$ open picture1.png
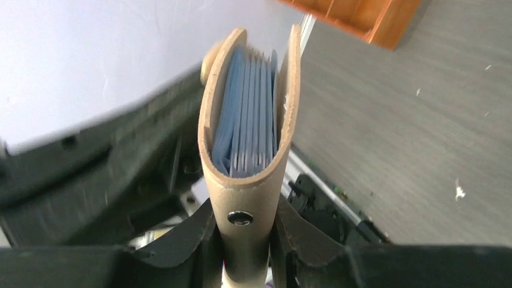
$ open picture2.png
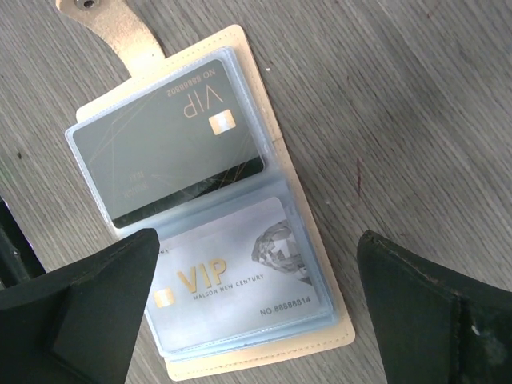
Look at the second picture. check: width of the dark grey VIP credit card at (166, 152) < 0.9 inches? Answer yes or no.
No

